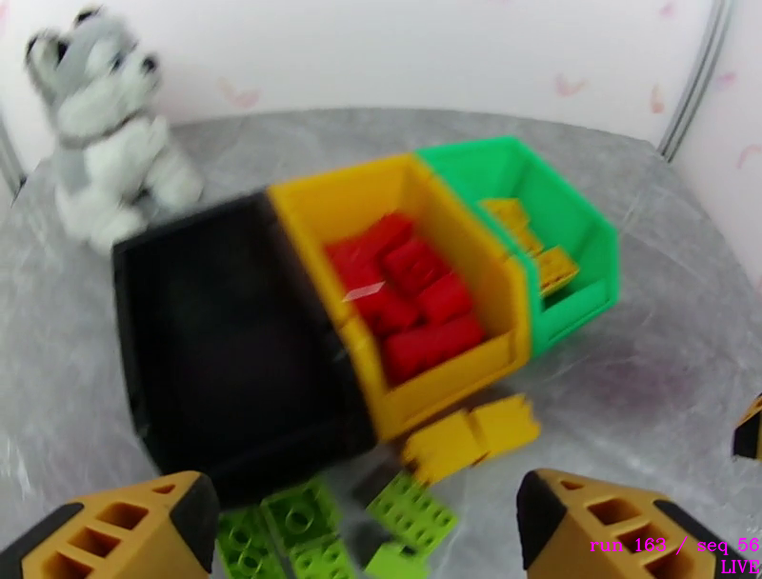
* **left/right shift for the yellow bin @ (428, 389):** Right by 34 millimeters.
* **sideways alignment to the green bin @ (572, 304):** Right by 151 millimeters.
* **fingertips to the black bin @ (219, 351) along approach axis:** 169 millimeters.
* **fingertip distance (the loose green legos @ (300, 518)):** 120 millimeters.
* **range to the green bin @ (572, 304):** 272 millimeters.
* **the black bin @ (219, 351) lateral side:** Left.
